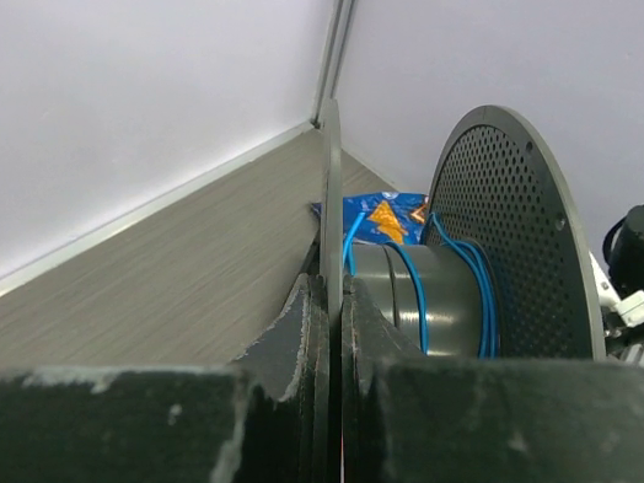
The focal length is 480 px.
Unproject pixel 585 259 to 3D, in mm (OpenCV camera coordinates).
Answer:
(70, 5, 124)

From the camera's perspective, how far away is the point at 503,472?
3.0cm

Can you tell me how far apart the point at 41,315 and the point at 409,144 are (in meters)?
0.656

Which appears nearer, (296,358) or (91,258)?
(296,358)

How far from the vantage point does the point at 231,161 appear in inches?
35.26

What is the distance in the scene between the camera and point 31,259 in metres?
0.700

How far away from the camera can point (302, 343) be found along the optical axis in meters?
0.092

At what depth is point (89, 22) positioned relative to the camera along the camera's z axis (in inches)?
21.57

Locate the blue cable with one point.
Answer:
(487,299)

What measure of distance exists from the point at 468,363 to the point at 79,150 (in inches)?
28.11

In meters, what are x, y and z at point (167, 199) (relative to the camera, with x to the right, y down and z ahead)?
(-0.255, -0.070, 0.811)

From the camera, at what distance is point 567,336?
0.128 m

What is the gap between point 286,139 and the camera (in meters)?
0.963

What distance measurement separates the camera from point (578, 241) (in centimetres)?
12.6

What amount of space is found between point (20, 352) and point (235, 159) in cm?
46.0

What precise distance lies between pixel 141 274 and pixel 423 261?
60.9 cm

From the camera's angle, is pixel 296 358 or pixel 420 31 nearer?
pixel 296 358
